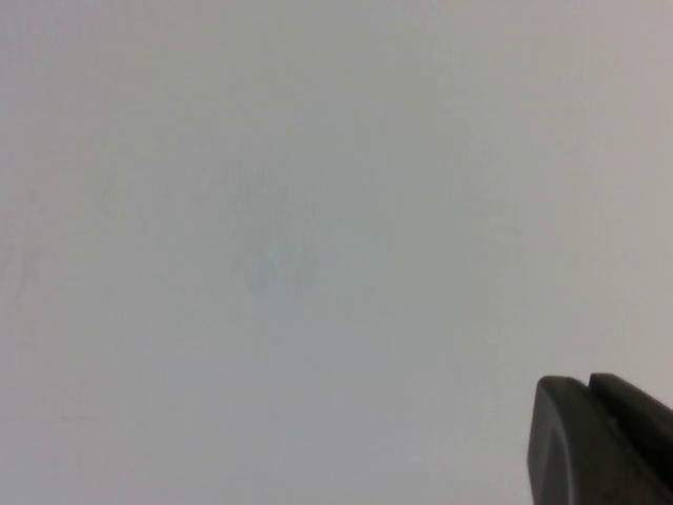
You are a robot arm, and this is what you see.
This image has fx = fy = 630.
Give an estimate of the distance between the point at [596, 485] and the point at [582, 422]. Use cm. 1.6 cm
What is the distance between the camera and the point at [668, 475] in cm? 8.3 cm
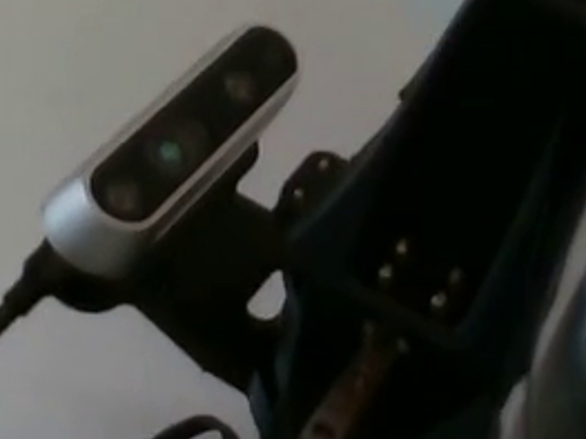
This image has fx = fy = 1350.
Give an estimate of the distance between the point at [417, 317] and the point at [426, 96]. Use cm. 4.8 cm
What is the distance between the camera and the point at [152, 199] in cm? 32.2 cm
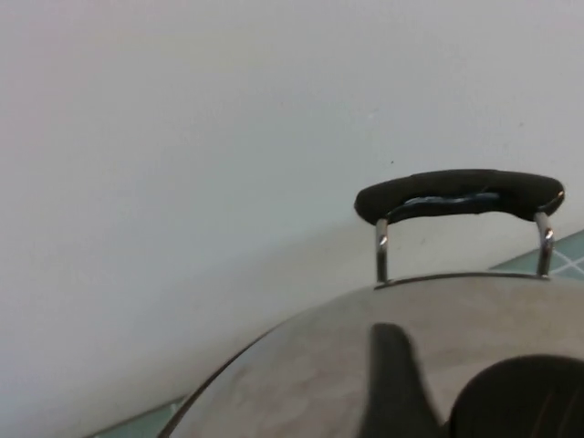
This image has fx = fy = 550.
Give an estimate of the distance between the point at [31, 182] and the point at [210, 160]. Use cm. 9.3 cm
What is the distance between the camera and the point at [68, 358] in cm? 35.1 cm
